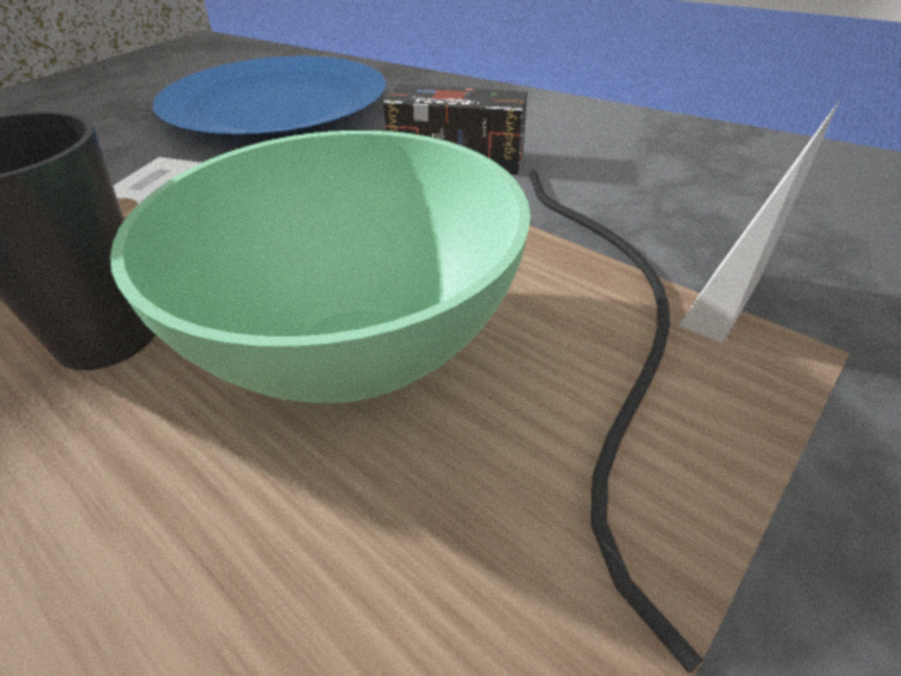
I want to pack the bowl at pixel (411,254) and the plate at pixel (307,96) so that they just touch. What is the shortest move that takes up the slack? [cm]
19.9 centimeters
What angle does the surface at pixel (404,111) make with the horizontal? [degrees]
89 degrees
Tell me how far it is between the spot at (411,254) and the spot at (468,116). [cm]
17.5 centimeters
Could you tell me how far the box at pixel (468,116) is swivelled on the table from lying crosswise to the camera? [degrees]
12 degrees
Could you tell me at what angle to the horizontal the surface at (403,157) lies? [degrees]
80 degrees
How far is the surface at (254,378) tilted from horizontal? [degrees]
71 degrees
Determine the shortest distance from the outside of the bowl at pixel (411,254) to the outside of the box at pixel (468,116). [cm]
14.3 centimeters
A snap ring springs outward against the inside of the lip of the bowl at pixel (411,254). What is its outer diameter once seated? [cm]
17.1 centimeters
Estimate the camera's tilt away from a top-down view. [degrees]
48 degrees
